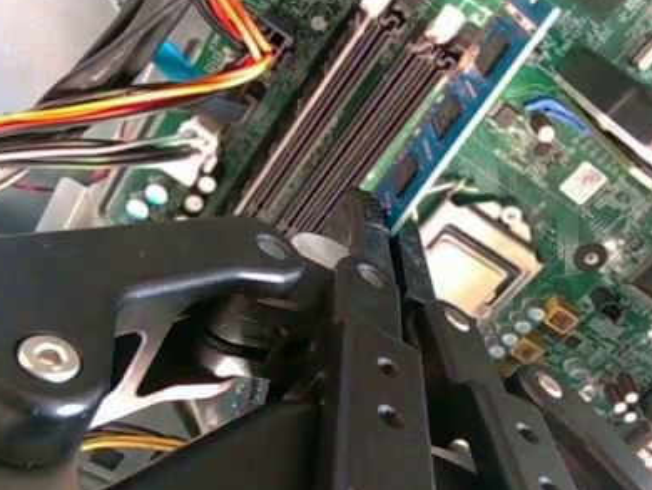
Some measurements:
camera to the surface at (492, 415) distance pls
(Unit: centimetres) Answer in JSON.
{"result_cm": 9.6}

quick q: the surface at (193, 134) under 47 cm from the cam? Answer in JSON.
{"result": true}

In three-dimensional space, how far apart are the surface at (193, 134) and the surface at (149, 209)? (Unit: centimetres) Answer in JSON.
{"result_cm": 4.5}

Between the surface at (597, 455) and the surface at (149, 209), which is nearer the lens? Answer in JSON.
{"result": "surface at (597, 455)"}

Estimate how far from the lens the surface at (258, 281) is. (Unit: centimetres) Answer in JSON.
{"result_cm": 11.1}

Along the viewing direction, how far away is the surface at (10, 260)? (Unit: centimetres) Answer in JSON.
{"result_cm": 8.4}

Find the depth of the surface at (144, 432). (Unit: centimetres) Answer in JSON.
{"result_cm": 26.0}

